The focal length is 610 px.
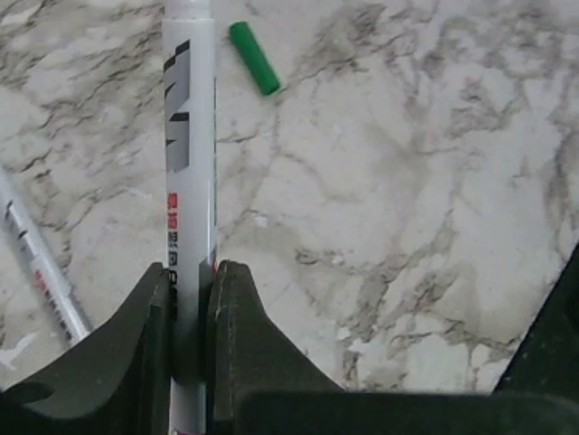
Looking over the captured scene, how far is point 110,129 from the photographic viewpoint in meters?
0.274

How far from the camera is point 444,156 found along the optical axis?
0.391m

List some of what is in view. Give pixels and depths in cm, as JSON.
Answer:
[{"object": "white pen", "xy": [188, 53], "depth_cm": 10.8}, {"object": "uncapped pen", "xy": [27, 240], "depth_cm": 23.2}]

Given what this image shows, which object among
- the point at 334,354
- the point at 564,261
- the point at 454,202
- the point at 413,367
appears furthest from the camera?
the point at 564,261

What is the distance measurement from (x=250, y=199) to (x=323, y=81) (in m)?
0.099

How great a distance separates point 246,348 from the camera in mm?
92

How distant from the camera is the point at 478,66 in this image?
447 millimetres

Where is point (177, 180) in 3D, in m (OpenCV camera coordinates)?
(-0.022, -0.007, 0.116)

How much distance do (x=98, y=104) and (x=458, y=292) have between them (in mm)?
221

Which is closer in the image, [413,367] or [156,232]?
[156,232]

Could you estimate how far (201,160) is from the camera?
115 millimetres

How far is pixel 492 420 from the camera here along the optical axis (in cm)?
3.6

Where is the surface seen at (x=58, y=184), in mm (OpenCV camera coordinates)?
(-99, -14, 252)

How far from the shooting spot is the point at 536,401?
0.120 ft

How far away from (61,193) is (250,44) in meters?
0.136

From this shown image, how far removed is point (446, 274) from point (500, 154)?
4.43 inches

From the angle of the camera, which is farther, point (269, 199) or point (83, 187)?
point (269, 199)

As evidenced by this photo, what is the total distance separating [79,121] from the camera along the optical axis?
267 millimetres
